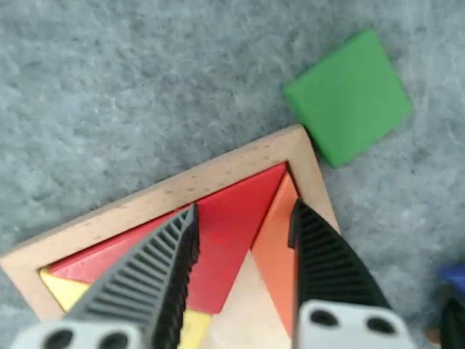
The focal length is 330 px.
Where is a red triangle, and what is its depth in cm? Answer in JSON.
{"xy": [232, 233], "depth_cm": 12.8}
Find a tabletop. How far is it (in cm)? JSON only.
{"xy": [109, 88], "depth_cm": 11.2}
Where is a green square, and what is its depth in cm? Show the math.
Location: (349, 94)
Opposite edges: (322, 59), (379, 138)
Size in pixels = sqrt((379 - 322)^2 + (138 - 59)^2) = 97 px
True size ≈ 3.6 cm
Distance from the camera = focal length * true size / size in pixels = 330 * 3.6 / 97 = 12.2 cm
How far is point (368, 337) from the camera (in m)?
0.07
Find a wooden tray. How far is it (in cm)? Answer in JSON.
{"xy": [218, 170], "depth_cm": 12.1}
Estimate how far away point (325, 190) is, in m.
0.13
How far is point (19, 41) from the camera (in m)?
0.10
